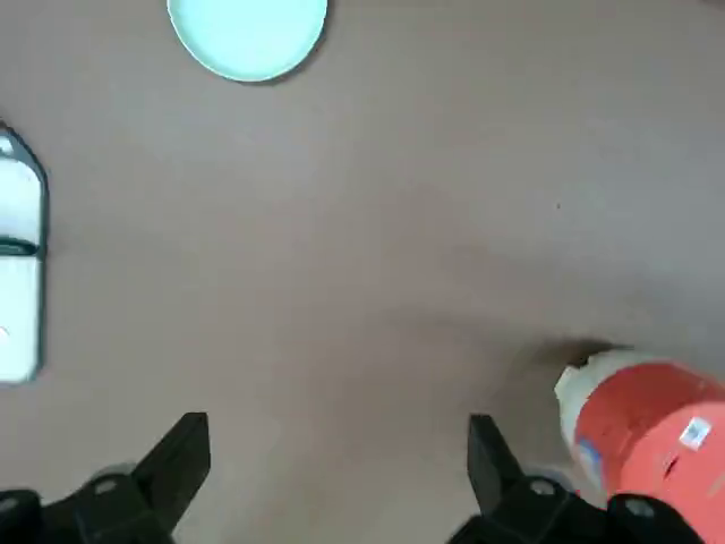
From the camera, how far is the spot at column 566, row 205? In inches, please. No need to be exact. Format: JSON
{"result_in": 22}

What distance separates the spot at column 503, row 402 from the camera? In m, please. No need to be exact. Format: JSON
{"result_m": 0.61}

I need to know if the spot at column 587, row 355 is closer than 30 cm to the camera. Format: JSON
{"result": false}

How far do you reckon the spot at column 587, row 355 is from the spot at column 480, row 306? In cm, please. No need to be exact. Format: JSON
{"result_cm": 16}

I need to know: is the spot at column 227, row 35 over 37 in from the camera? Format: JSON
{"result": false}

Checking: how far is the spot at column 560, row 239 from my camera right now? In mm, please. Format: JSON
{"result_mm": 569}

